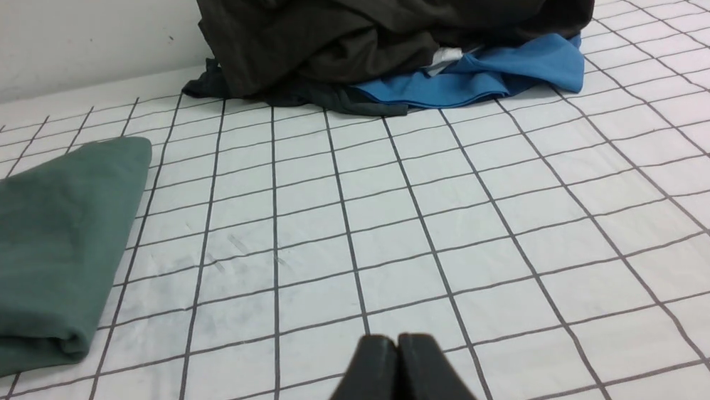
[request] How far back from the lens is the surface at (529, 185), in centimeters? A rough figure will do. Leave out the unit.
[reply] 45
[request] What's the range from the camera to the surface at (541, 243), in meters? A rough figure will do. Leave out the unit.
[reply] 0.39
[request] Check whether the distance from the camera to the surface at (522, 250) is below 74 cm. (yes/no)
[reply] yes
